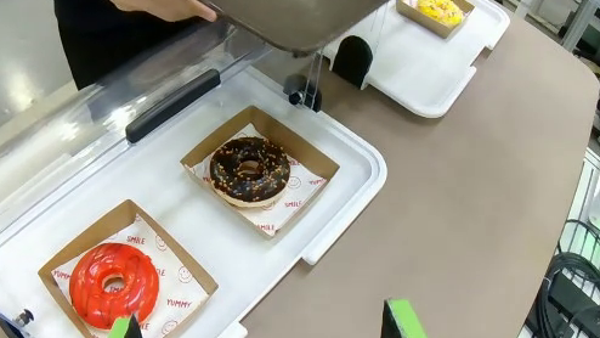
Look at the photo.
How wide is the chocolate donut at pixel column 248, row 168, for grasping purposes, in meters? Digits only.
=> 0.090
If you measured straight from the chocolate donut at pixel column 248, row 168 to the red-glazed donut at pixel column 108, row 262 with a ruler, what would you get, in meters? Digits only.
=> 0.188
